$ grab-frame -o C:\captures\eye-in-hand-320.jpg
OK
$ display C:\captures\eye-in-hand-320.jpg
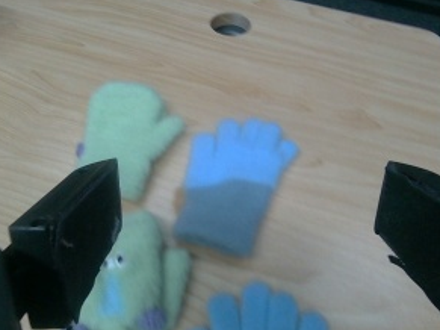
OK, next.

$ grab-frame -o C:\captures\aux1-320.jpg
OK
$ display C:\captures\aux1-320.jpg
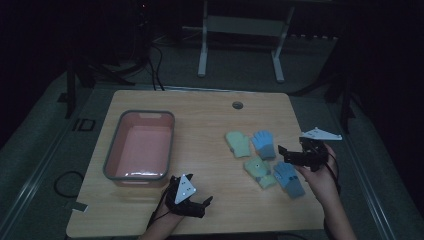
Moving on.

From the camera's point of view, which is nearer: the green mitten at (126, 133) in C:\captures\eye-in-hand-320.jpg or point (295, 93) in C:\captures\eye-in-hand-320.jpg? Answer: The green mitten at (126, 133) in C:\captures\eye-in-hand-320.jpg, I think.
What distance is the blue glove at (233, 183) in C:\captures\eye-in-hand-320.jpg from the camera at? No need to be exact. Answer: The camera is 25 cm from the blue glove at (233, 183) in C:\captures\eye-in-hand-320.jpg.
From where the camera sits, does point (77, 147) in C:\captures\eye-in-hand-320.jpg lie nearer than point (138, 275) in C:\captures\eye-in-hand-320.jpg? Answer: No.
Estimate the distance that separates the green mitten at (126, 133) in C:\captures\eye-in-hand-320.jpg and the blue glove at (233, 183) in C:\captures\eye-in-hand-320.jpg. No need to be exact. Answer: Somewhere around 10 cm.
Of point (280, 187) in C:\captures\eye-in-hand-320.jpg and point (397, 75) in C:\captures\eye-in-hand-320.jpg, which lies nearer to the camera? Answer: The nearer one is point (280, 187) in C:\captures\eye-in-hand-320.jpg.
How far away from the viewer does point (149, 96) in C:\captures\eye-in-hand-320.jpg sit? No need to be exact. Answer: Point (149, 96) in C:\captures\eye-in-hand-320.jpg sits about 29 cm away.
